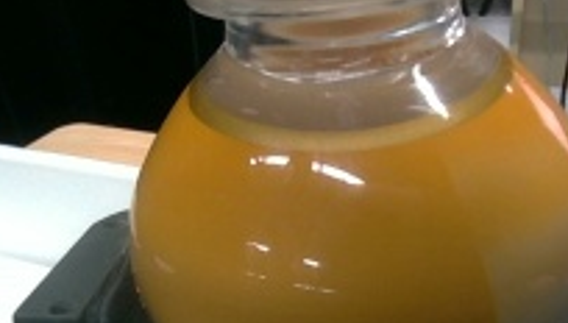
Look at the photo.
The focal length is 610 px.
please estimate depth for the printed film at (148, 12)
printed film not visible

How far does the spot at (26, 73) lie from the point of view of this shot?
approximately 151.7 cm

